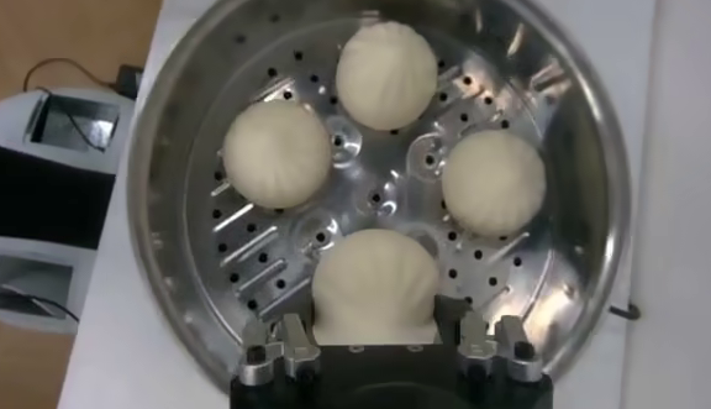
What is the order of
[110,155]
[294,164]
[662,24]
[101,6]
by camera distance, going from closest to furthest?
1. [294,164]
2. [662,24]
3. [110,155]
4. [101,6]

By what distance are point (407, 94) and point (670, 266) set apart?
35.0 centimetres

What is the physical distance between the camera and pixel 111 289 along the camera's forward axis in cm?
42.5

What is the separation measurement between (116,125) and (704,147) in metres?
1.12

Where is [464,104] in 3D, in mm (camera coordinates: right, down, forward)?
(83, -76, 310)

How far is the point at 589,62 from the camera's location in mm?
257

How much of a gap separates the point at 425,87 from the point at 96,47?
4.219 feet

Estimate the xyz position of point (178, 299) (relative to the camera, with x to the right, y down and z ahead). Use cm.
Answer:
(-10.3, 5.5, 23.6)

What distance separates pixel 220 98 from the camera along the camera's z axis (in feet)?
1.01

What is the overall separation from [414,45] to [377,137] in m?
0.07

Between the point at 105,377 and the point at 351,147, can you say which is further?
the point at 105,377

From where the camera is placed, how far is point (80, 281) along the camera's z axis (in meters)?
0.90

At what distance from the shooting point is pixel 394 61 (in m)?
0.28

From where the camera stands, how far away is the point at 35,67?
3.897ft

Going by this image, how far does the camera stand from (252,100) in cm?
31.5

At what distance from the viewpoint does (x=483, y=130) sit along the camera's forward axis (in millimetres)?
304

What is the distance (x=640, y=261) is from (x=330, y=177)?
1.224ft

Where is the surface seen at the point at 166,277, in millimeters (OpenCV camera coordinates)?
(-108, 41, 231)

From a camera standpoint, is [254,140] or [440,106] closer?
[254,140]

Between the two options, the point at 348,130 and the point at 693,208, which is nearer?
the point at 348,130

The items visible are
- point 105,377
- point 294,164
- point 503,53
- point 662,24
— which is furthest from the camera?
point 662,24

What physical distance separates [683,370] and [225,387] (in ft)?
1.43

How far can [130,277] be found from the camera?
1.404 ft
